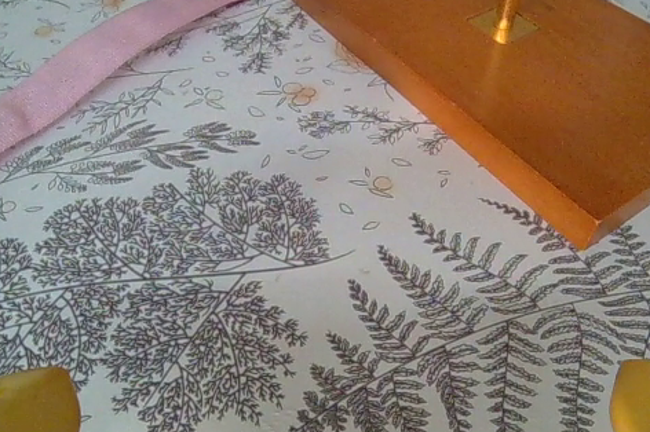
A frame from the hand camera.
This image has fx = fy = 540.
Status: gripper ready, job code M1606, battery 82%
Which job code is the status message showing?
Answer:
M1606
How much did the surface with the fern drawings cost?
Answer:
I can't tell its price from a photo.
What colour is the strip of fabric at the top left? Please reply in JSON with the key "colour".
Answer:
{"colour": "pink"}
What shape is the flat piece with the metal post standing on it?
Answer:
Rectangular, like a slab
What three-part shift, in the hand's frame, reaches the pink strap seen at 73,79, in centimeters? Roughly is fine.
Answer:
Estimate: 12 cm to the left, 1 cm up and 18 cm forward.
